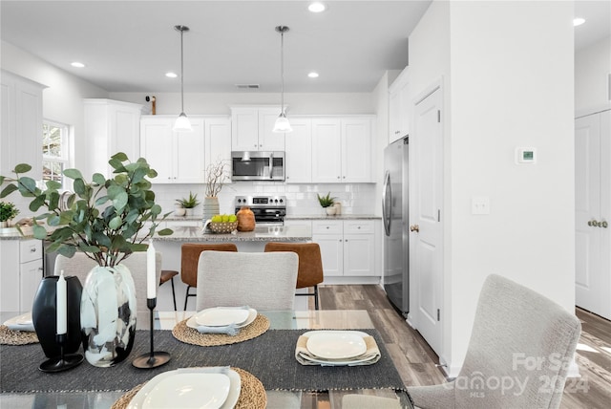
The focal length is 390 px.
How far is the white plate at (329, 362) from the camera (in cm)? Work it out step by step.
Opposite edges: (295, 358), (378, 360)
Real span ≈ 22.4 cm
Apparent span = √((378 − 295)² + (360 − 358)²) = 83 px
Distance = focal length × real span ÷ apparent span = 390 × 22.4 ÷ 83 = 105.3 cm
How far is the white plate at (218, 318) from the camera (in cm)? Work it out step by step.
Opposite edges: (193, 317), (249, 315)
Real span ≈ 20.4 cm
Apparent span = √((249 − 193)² + (317 − 315)²) = 56 px
Distance = focal length × real span ÷ apparent span = 390 × 20.4 ÷ 56 = 142.1 cm
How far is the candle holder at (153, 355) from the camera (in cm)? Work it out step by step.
Opposite edges: (156, 297), (139, 369)
Real span ≈ 20.2 cm
Apparent span = √((156 − 139)² + (369 − 297)²) = 74 px
Distance = focal length × real span ÷ apparent span = 390 × 20.2 ÷ 74 = 106.5 cm
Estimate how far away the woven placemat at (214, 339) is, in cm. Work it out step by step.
Opposite edges: (171, 333), (269, 326)
Real span ≈ 32.4 cm
Apparent span = √((269 − 171)² + (333 − 326)²) = 98 px
Distance = focal length × real span ÷ apparent span = 390 × 32.4 ÷ 98 = 128.9 cm
